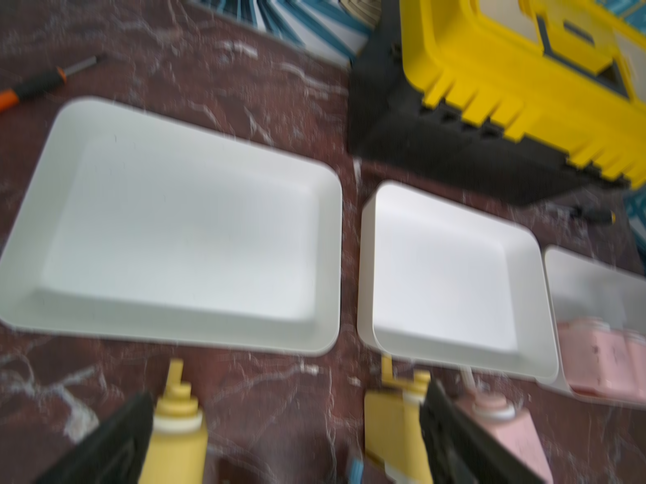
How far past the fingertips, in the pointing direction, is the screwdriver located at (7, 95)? Approx. 0.220 meters.
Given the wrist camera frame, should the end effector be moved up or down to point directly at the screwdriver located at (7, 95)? Up.
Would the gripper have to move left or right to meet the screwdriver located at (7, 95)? Left.
